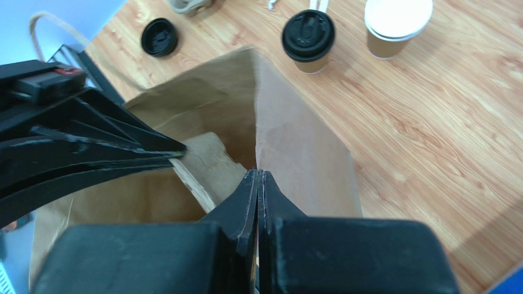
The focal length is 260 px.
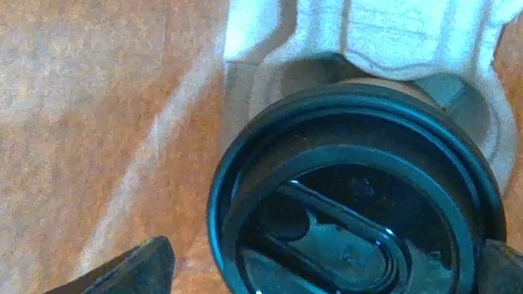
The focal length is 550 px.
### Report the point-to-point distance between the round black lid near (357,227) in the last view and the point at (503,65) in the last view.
5.3 inches.

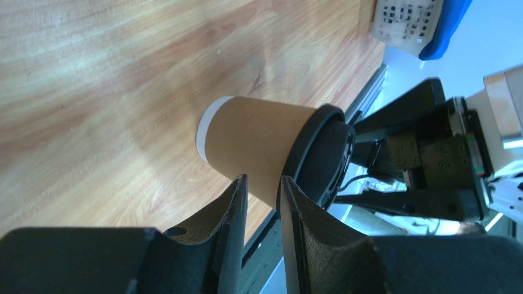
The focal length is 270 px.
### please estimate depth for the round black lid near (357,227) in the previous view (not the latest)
5.7 inches.

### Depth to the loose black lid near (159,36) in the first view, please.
24.1 inches.

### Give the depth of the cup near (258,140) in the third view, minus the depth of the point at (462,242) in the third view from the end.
-9.4 inches.

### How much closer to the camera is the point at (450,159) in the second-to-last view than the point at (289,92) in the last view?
6.4 inches.

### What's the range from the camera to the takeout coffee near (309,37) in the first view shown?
16.6 inches.

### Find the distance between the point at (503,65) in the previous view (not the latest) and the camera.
9.3 inches.

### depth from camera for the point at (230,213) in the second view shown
6.0 inches.

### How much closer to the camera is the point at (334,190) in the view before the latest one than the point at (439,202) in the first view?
11.1 inches.

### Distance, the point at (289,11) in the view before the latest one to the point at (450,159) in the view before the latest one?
4.8 inches.

